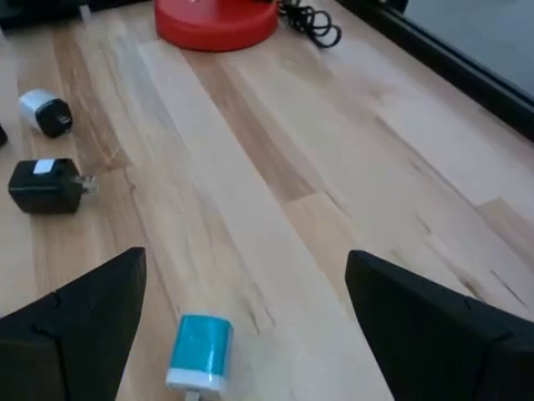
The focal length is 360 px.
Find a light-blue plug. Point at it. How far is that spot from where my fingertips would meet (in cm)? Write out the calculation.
Where the fingertips would meet: pixel (249, 264), depth ≈ 10.9 cm
Light-blue plug: pixel (198, 351), depth ≈ 17.8 cm
Forward = object depth − fingertip depth = 17.8 − 10.9 = 6.9 cm
Right of the fingertips ≈ -1.8 cm
Down from the fingertips ≈ 5.5 cm
Straight-line distance = √(forward² + right² + down²) = √(6.9² + (-1.8)² + 5.5²) = 9.0 cm
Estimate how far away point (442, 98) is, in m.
0.34
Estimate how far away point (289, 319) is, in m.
0.22
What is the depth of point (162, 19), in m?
0.41
